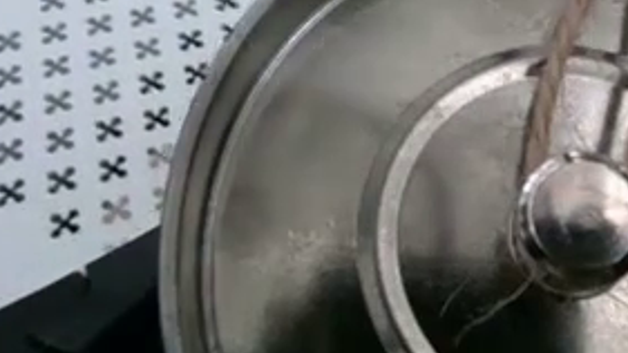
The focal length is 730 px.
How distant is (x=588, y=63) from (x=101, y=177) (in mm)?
134

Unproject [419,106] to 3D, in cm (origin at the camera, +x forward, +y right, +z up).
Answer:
(8.0, 1.2, 0.8)

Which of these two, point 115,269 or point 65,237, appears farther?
point 65,237

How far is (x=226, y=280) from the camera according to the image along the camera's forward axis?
76 millimetres

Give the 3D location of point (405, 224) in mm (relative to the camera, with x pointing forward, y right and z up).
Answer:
(76, 10, -5)

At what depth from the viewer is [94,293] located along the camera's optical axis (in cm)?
7.6

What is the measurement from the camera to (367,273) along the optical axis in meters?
0.075

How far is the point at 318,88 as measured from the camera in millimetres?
82

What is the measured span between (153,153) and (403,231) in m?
0.121

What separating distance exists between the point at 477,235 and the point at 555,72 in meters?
0.020

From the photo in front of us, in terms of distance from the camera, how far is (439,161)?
7.7cm

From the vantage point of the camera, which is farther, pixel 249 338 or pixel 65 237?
pixel 65 237

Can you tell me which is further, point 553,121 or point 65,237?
point 65,237

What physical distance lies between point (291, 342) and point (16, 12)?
167mm

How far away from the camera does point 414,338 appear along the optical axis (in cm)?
7.2

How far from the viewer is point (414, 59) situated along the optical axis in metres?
0.082

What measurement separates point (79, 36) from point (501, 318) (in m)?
0.163

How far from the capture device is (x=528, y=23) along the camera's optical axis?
82 millimetres

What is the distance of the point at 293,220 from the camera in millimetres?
78

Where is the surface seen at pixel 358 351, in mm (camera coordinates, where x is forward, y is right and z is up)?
(73, 5, -17)

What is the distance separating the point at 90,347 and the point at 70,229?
11.9cm
